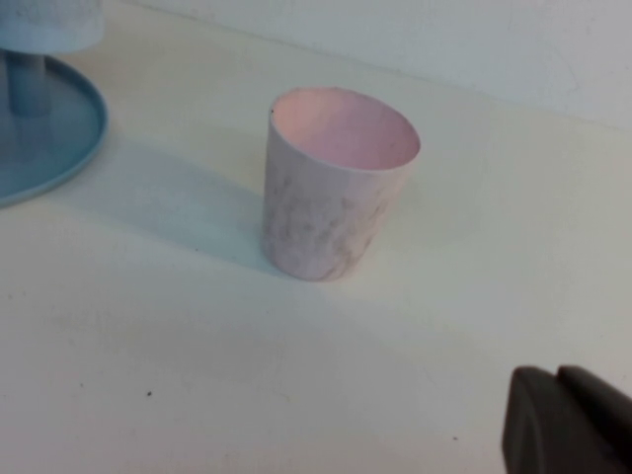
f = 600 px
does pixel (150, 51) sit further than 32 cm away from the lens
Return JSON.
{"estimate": true}

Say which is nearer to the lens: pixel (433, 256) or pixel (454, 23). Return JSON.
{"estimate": "pixel (433, 256)"}

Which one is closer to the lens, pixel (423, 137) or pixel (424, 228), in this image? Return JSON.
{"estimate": "pixel (424, 228)"}

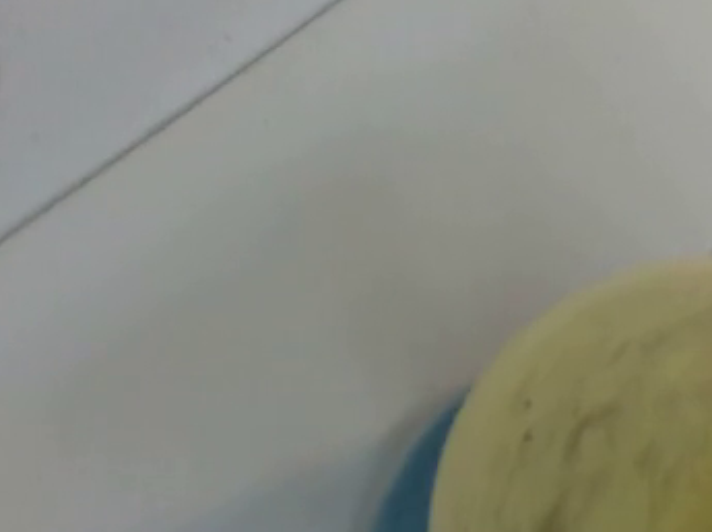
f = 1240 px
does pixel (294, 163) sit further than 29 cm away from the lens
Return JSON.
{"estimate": true}

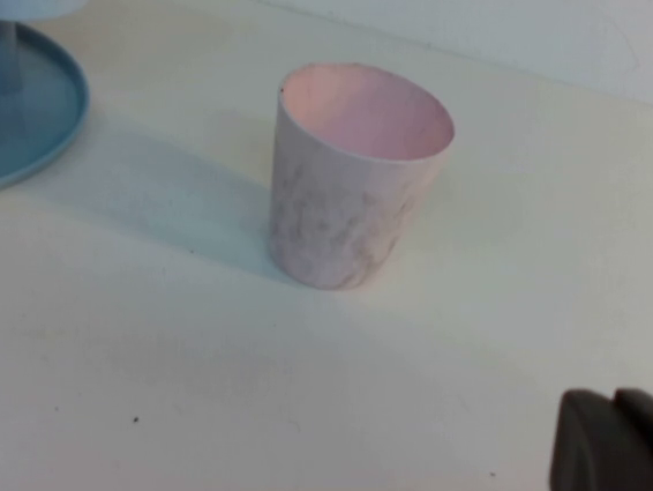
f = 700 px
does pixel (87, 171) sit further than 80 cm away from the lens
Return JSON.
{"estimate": false}

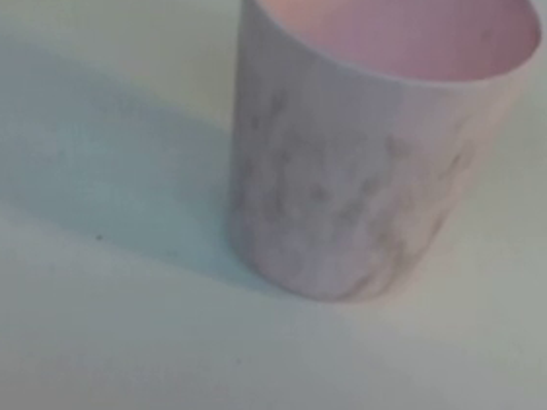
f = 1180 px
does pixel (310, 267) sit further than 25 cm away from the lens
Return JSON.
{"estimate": true}

